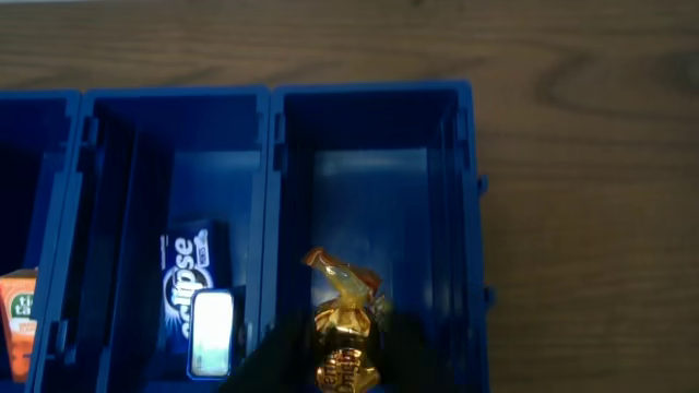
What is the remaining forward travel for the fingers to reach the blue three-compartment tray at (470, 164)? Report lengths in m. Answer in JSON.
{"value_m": 0.087}

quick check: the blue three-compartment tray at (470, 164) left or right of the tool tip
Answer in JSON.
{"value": "right"}

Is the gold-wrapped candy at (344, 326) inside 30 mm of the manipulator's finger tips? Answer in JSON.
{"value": true}

